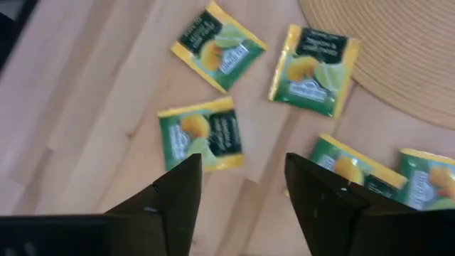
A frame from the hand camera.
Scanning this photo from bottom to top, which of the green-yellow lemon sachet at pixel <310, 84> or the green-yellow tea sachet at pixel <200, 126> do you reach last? the green-yellow lemon sachet
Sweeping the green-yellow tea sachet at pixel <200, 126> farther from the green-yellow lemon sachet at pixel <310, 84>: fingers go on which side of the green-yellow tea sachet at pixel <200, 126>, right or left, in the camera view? right
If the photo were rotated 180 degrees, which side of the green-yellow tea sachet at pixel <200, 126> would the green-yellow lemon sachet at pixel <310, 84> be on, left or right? left
